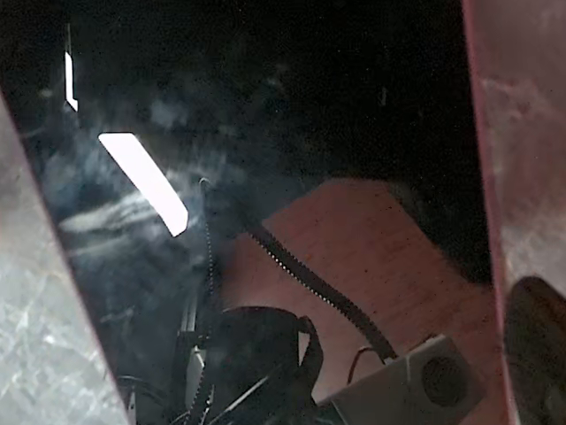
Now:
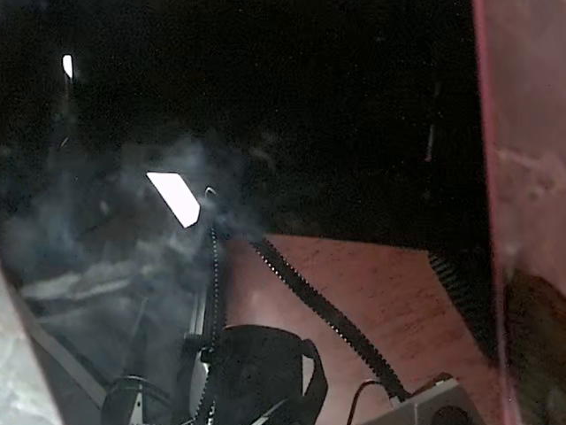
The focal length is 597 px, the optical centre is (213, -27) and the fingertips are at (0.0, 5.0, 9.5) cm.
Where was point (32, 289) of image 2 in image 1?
[71, 222]
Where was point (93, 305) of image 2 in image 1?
[127, 233]
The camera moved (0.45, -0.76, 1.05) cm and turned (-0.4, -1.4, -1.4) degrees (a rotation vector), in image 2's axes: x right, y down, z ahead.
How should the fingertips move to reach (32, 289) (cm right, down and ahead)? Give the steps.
Same point in image 1: (71, 222)
Lens distortion: small
Corrected for the turn = (71, 222) rotated by (0.4, 1.4, 1.4) degrees = (81, 212)
Parallax in y = 212 − 289 = -77 px
Pixels from centre = 212 − (-27) = 239 px
Depth = (focal length × move down − pixels from centre × move ahead) / parallax = (597 × (-0.76) − 239 × 1.05) / (-77) = (-453.72 − 250.95) / (-77) = -704.67 / (-77) = 9.2 cm
Right of the camera ≈ -2.8 cm
Down from the camera ≈ 4.5 cm
Offset = (right, down, depth) − fingertips = (-2.8, 4.5, 9.2) − (0.0, 5.0, 9.5) = (-2.8, -0.5, -0.3) cm
Between the fingers? maybe
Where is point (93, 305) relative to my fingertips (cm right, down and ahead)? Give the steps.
Same point in image 1: (127, 233)
Lens distortion: small
Corrected for the turn = (127, 233) rotated by (0.4, 1.4, 1.4) degrees = (136, 225)
Parallax in y = 225 − 305 = -80 px
Pixels from centre = 225 − (-27) = 252 px
Depth = (focal length × move down − pixels from centre × move ahead) / parallax = (597 × (-0.76) − 252 × 1.05) / (-80) = (-453.72 − 264.6) / (-80) = -718.32 / (-80) = 9.0 cm
Right of the camera ≈ -1.8 cm
Down from the camera ≈ 4.7 cm
Offset = (right, down, depth) − fingertips = (-1.8, 4.7, 9.0) − (0.0, 5.0, 9.5) = (-1.8, -0.3, -0.5) cm
Between the fingers? yes
